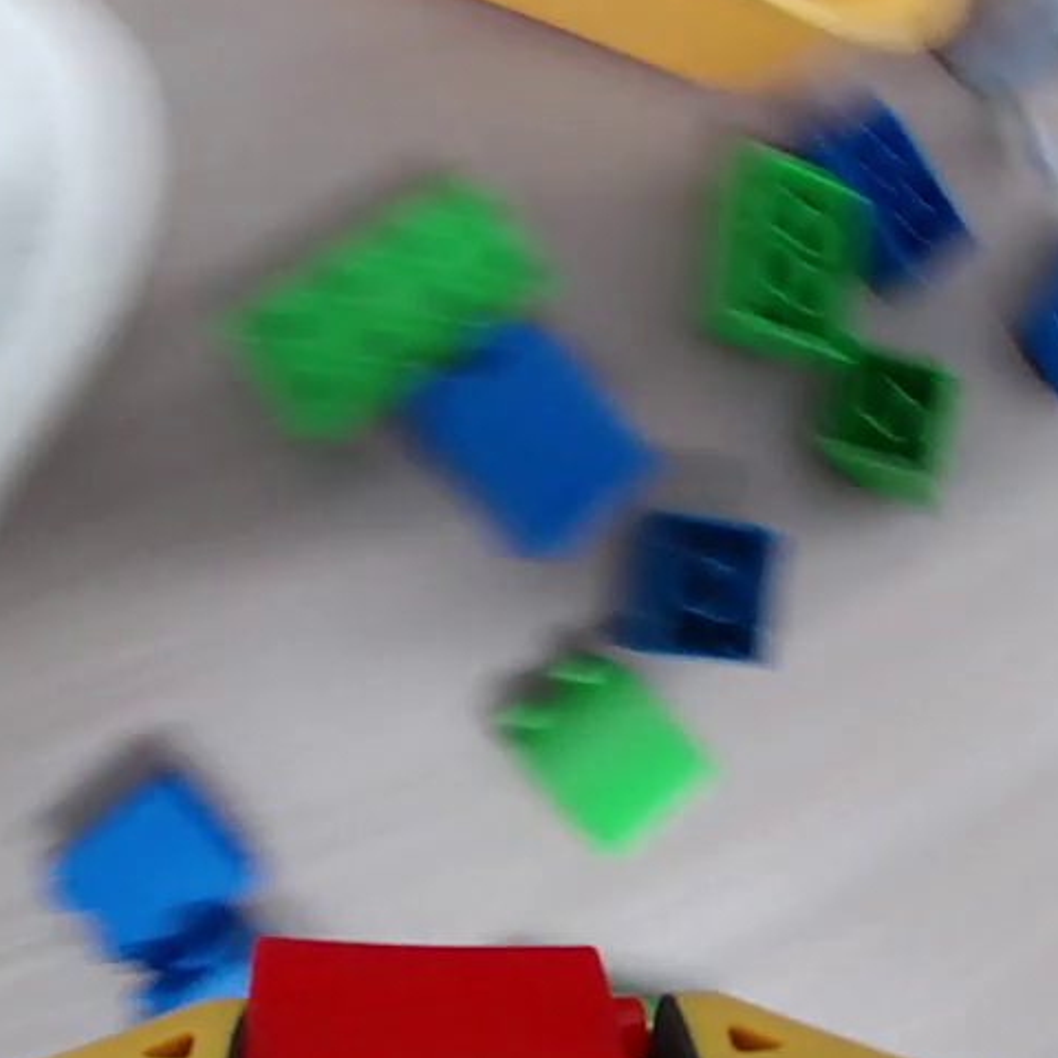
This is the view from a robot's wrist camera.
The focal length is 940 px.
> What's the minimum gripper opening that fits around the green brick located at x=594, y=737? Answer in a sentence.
The width of the green brick located at x=594, y=737 is 0.031 meters.
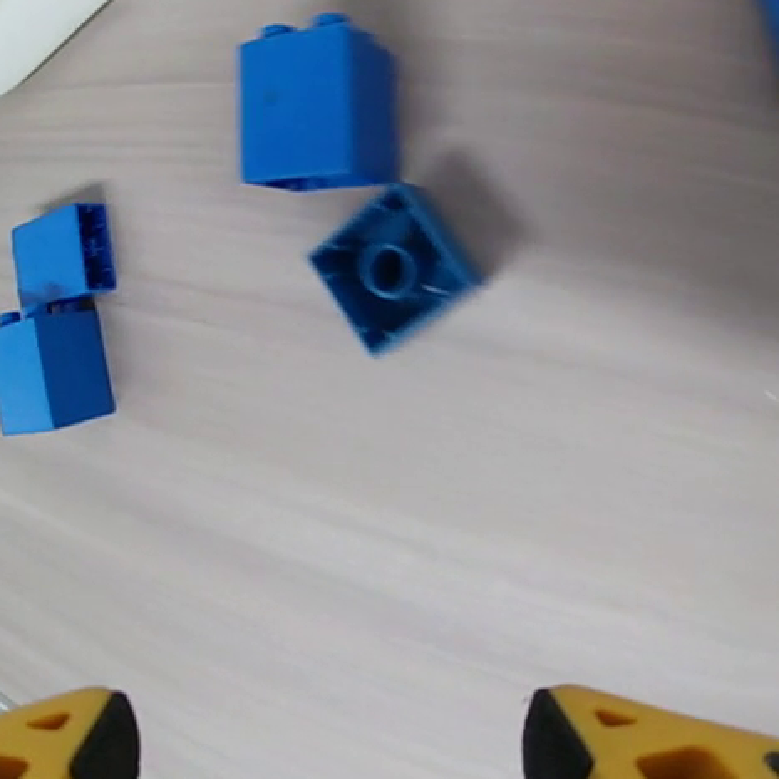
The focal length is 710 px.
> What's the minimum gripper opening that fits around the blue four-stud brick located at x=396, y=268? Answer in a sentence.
The width of the blue four-stud brick located at x=396, y=268 is 0.032 meters.
